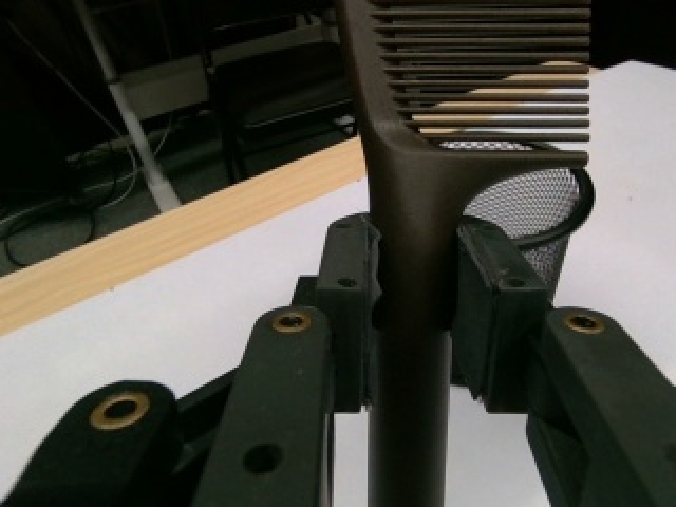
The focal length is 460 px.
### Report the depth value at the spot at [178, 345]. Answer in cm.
Around 27.4 centimeters.

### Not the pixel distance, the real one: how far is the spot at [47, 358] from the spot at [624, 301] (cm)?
Around 33.7 centimeters.

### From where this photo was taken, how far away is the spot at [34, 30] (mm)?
Around 1404 millimeters.

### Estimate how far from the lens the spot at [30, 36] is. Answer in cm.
Around 141.0 centimeters.

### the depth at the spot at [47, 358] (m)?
Around 0.280 meters.

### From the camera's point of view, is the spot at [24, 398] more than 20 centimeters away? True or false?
True.

